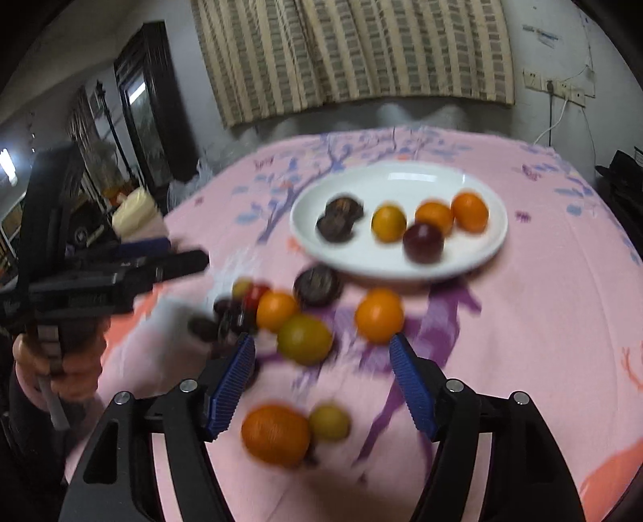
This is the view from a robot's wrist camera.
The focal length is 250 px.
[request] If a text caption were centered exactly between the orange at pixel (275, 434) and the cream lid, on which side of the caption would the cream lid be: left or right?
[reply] Left.
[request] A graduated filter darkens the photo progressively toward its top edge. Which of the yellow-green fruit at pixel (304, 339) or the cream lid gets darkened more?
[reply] The cream lid.
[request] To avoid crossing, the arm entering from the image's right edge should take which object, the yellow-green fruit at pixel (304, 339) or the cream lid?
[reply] The yellow-green fruit.
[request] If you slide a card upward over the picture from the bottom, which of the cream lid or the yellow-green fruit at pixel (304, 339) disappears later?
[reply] The cream lid.
